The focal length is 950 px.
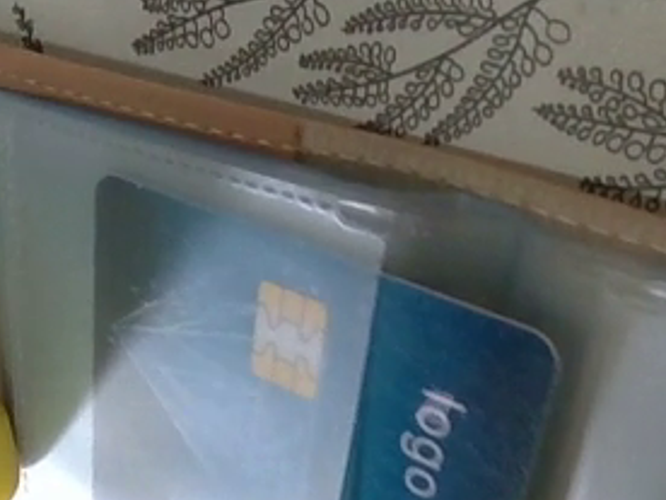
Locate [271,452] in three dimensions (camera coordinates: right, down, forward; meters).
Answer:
(-0.007, 0.023, 0.107)

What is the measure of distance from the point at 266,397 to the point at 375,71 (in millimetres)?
37

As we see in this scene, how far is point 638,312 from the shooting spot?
0.09 meters

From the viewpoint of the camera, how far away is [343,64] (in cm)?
9.9

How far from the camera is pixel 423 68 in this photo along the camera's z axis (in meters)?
0.10

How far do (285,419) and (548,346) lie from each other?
0.03 meters

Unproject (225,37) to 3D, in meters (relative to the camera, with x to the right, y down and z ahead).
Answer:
(-0.012, -0.023, 0.106)

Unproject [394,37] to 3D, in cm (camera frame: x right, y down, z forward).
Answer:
(0.6, -2.0, 9.6)

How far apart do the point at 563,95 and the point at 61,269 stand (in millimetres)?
64

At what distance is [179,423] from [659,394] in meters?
0.06

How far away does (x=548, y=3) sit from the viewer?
8.7 centimetres

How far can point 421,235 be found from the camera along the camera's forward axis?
0.09 m

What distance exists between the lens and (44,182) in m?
0.12

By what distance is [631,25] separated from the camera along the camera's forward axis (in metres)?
0.08

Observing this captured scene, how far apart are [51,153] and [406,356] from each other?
51mm

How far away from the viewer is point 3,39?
124mm

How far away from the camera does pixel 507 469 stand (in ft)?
0.30

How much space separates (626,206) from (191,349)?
5.1 cm
